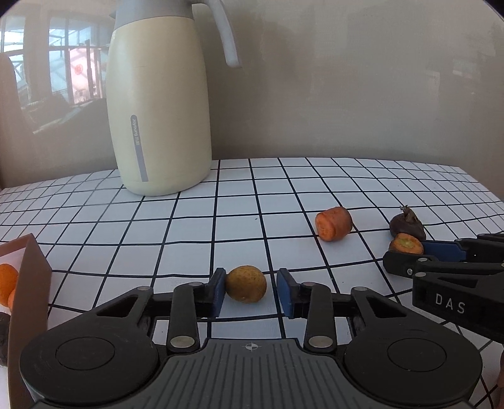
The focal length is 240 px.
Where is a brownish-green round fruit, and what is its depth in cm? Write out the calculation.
Location: (245, 282)
Opposite edges: (246, 265), (246, 303)
Apparent size = 303 - 265 = 38 px
Real size ≈ 2.4 cm
Depth = focal length * real size / apparent size = 240 * 2.4 / 38 = 15.2 cm
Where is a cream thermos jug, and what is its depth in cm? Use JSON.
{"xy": [156, 75], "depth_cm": 20.1}
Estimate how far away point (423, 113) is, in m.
0.363
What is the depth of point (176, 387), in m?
0.042
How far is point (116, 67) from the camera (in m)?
0.190
